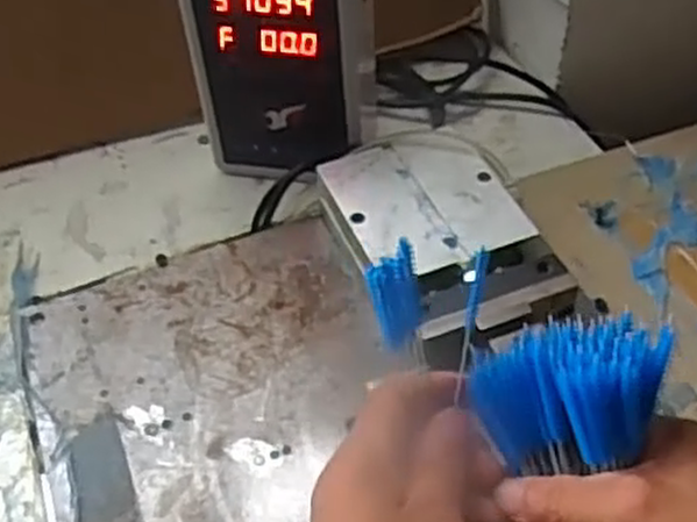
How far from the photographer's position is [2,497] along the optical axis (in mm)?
472

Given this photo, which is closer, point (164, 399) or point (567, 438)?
point (567, 438)

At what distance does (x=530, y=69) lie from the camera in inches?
27.98

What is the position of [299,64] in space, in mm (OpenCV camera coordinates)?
(-30, -122, 556)

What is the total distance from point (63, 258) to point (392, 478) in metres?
0.32

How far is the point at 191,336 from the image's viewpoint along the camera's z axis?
0.53 metres

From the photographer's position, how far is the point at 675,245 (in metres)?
0.56

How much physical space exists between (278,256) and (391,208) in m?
0.08

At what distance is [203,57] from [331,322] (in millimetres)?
190

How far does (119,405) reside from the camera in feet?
1.62

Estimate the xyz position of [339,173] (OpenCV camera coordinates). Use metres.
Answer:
(-0.006, -0.054, 0.557)

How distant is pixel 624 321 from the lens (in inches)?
15.47

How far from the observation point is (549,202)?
599 millimetres

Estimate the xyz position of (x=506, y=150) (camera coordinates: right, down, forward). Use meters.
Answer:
(0.114, -0.080, 0.647)

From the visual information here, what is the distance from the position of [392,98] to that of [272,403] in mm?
289

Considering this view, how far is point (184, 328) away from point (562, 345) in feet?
0.79

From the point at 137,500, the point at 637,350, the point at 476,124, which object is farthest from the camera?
the point at 476,124

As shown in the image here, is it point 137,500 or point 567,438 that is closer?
point 567,438

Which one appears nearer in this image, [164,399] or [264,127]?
[164,399]

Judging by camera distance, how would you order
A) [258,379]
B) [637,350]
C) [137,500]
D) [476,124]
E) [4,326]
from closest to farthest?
1. [637,350]
2. [137,500]
3. [258,379]
4. [4,326]
5. [476,124]

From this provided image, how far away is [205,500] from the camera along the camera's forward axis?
1.483ft

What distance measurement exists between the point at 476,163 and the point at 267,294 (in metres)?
0.15

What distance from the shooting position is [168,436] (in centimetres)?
47.9
